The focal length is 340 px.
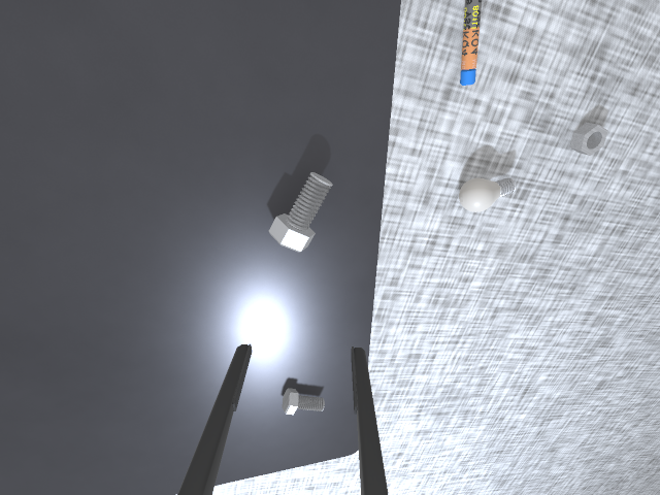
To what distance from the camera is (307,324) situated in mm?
278

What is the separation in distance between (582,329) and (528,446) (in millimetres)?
209

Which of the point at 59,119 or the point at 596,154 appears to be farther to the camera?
the point at 596,154

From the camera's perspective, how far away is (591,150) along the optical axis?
0.248m

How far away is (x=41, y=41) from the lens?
161mm

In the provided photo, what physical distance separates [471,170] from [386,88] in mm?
89

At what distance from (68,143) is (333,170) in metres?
0.148

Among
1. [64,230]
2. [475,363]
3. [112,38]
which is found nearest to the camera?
[112,38]

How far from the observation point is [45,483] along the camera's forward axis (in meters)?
0.296

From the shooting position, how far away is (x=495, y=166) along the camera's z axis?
24.8 cm

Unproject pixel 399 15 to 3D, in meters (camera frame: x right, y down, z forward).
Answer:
(0.039, -0.129, 0.189)

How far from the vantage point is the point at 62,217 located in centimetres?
19.9

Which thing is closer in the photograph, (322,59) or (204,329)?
(322,59)

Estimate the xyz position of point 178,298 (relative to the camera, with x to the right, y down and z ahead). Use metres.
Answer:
(-0.107, 0.036, 0.241)

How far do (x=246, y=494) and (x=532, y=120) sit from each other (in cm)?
44.9

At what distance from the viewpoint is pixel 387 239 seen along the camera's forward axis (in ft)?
0.843

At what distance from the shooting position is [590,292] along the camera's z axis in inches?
13.40
